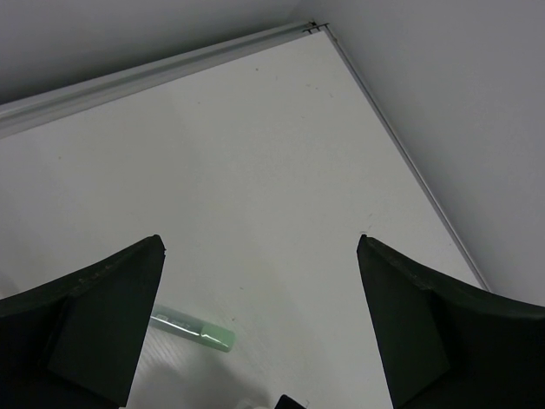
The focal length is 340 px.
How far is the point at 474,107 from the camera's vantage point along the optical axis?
0.622m

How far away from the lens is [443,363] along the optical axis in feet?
0.253

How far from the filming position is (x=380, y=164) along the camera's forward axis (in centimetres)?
64.9

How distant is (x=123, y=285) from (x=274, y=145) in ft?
1.421

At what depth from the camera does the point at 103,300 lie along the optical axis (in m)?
0.099

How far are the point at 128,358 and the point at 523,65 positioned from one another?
2.248ft

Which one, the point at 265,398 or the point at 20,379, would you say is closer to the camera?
the point at 20,379

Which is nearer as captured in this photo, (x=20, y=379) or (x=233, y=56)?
(x=20, y=379)

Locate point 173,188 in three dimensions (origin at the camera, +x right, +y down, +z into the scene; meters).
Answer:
(-0.123, -0.020, 0.422)

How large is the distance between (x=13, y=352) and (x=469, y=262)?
0.816 m

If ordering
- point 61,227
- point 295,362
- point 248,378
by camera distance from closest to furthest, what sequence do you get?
point 61,227, point 248,378, point 295,362

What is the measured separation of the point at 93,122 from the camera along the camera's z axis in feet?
1.296

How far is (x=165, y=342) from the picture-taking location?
14.44 inches

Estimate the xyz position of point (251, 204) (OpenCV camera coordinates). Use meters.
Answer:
(-0.029, 0.000, 0.473)

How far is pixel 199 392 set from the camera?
1.210 ft

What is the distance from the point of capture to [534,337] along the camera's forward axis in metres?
0.050

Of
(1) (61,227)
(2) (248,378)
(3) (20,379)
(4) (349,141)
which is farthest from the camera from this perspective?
(4) (349,141)

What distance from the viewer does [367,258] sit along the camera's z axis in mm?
139

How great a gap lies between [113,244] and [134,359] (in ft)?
0.910

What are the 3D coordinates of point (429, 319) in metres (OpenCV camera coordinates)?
(0.039, 0.029, 0.084)

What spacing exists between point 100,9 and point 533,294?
0.946 metres

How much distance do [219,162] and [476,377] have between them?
1.399 feet

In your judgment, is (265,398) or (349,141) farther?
(349,141)
